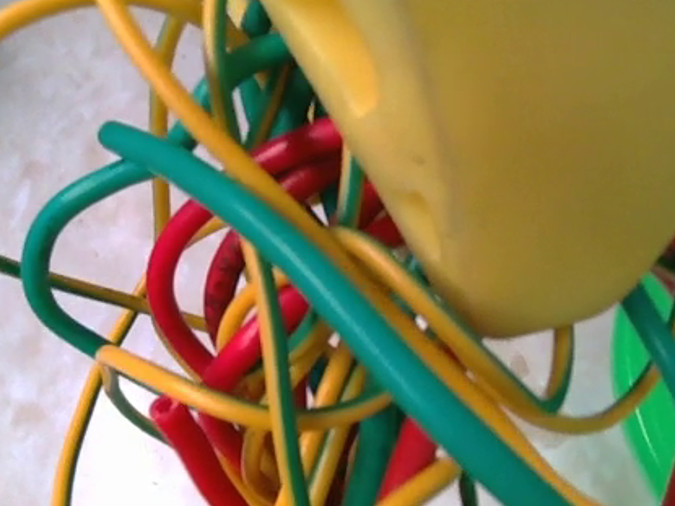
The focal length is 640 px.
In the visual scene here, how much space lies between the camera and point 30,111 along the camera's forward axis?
1.226 ft

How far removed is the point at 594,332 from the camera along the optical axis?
0.866 feet

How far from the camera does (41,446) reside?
27.1cm

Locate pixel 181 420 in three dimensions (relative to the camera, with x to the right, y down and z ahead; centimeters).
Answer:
(-1.6, 1.8, 6.7)

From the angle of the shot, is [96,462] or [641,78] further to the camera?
[96,462]

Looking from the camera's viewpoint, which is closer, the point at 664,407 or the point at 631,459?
the point at 664,407

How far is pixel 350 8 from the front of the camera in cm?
4.2

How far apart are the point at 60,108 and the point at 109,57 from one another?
43 millimetres

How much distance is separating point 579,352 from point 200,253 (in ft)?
0.581

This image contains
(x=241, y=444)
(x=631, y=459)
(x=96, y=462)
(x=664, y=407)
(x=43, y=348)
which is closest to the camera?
(x=241, y=444)

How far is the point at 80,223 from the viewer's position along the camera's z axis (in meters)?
0.328

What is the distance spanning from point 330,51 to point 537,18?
0.014m

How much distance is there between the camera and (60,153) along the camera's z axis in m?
0.354

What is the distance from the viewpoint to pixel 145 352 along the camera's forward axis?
0.287 m

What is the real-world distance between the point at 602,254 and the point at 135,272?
0.930ft

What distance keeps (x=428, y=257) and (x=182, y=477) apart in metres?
0.234

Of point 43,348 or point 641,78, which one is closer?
point 641,78

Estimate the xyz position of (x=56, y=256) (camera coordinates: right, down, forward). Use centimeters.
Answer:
(-14.1, 0.2, 32.0)

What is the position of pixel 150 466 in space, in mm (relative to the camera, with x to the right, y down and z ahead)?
(-78, 89, 261)

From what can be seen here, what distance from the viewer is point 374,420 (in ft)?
0.202

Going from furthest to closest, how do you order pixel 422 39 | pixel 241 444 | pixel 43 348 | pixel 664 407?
pixel 43 348
pixel 664 407
pixel 241 444
pixel 422 39

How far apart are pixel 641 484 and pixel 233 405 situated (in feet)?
0.733

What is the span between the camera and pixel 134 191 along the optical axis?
33.5 centimetres
